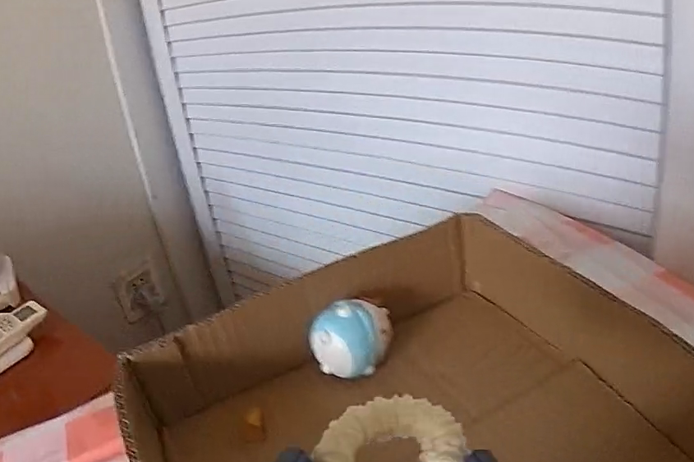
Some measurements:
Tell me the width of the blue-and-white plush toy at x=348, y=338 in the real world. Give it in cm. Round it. about 5 centimetres
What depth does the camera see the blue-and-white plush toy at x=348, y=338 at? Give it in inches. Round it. about 14 inches
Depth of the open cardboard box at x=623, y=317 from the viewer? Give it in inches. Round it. about 12 inches
